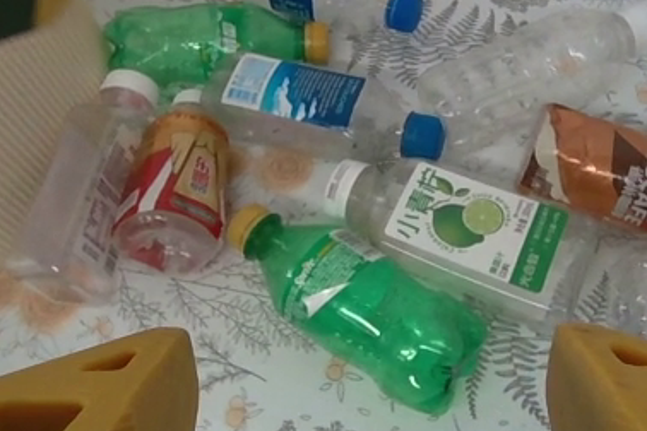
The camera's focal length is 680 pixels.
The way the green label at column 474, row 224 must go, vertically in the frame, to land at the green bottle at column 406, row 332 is down.
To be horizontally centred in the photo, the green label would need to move left.
